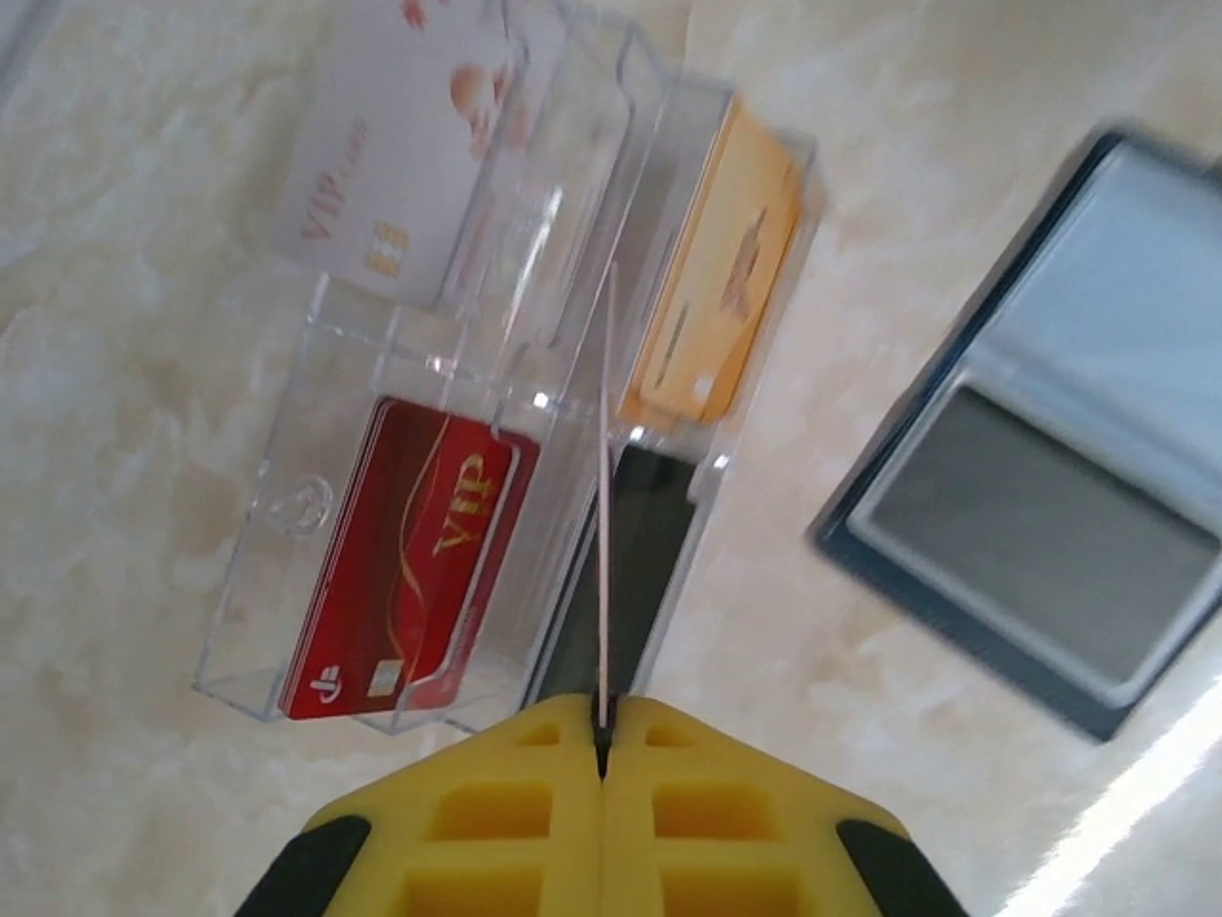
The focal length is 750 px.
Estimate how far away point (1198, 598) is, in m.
0.213
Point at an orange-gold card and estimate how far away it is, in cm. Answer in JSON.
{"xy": [715, 266], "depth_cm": 22.2}
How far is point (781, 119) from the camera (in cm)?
25.4
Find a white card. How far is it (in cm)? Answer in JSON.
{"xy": [380, 172], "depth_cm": 18.3}
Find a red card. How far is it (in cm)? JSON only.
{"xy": [413, 556], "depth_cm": 20.1}
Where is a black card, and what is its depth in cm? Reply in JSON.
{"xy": [646, 545], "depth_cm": 23.2}
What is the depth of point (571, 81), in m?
0.204
